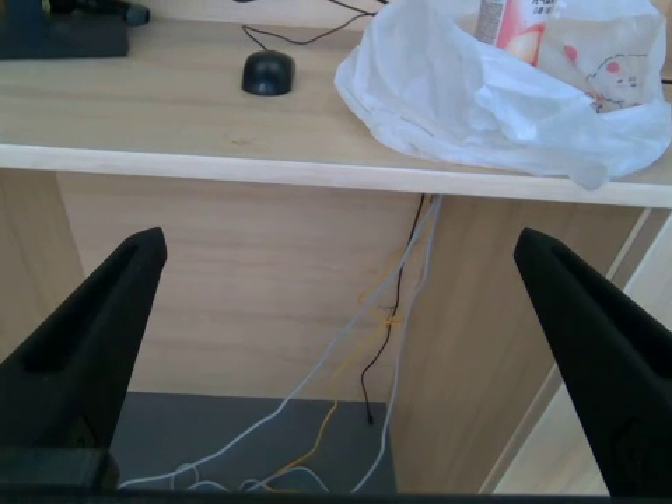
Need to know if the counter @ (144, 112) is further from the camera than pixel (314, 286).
No
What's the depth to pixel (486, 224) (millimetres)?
663 millimetres
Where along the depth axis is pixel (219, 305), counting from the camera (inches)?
39.9 inches
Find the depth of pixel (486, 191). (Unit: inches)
14.1 inches
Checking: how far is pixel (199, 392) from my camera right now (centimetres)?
119.9 centimetres
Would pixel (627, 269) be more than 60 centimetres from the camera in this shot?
No
